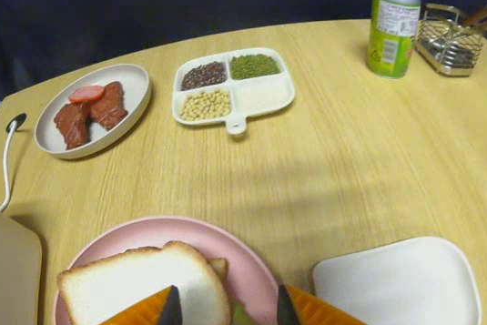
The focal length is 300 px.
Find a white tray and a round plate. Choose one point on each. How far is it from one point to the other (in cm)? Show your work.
White tray: pixel (259, 96), depth: about 37.9 cm
Round plate: pixel (126, 73), depth: about 46.5 cm
Difference in the image plane: about 23.0 cm
Depth difference = 46.5 - 37.9 = 8.6 cm
Total distance = sqrt(difference in the image plane^2 + depth difference^2) = sqrt(23.0^2 + 8.6^2) = 24.6 cm
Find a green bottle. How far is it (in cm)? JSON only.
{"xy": [397, 2], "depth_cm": 27.2}
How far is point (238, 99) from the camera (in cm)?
38.0
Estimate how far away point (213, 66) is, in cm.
44.4
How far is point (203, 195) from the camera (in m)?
0.31
